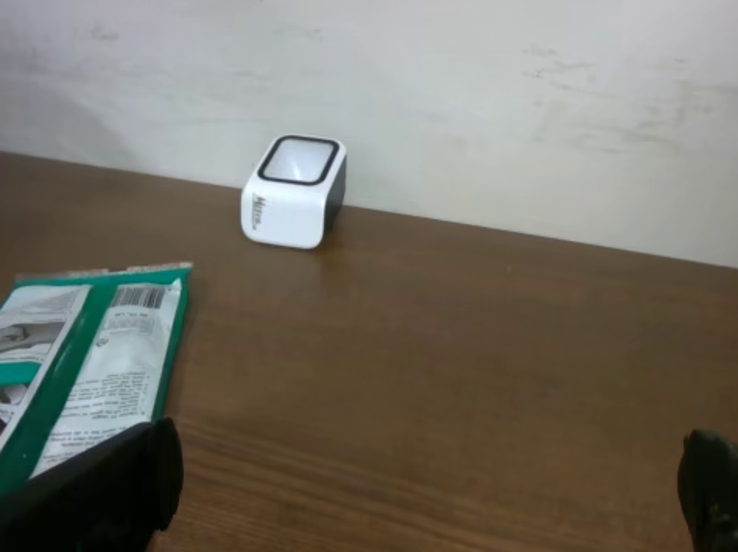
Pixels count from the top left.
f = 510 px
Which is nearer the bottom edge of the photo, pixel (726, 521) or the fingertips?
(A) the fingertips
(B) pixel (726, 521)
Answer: B
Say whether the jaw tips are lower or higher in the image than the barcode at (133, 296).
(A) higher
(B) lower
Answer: B
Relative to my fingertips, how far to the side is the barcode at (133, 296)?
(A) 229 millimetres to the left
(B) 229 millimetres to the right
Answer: A
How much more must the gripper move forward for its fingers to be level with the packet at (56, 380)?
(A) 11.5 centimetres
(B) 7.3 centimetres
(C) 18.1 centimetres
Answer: C
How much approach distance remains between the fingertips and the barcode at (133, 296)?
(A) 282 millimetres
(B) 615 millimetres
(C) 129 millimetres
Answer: A
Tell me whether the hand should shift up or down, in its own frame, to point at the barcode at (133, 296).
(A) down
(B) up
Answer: A
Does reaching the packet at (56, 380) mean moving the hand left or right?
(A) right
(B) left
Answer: B
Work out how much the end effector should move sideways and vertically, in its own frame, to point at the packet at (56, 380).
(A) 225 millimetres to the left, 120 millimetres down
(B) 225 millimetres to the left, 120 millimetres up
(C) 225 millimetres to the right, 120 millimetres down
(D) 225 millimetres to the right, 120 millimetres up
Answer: A
